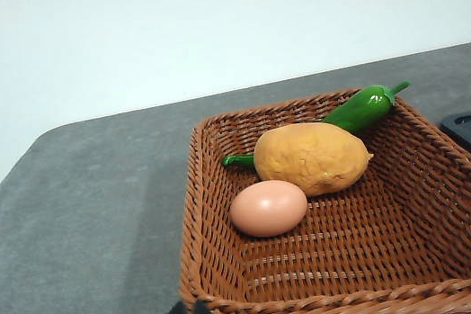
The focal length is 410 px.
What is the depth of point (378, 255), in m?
0.286
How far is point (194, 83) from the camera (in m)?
0.697
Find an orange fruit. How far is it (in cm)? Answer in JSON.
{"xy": [312, 157], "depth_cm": 32.4}
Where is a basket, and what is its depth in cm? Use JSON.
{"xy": [317, 313], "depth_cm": 18.9}
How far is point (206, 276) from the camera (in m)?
0.238
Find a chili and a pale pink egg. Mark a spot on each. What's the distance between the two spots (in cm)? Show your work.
Chili: at (359, 109), depth ≈ 36.7 cm
Pale pink egg: at (269, 208), depth ≈ 30.1 cm
Gap in the image plane ≈ 12.9 cm
Depth gap = 36.7 - 30.1 = 6.6 cm
Distance = √(gap in the image plane² + depth gap²) = √(12.9² + 6.6²) = 14.5 cm
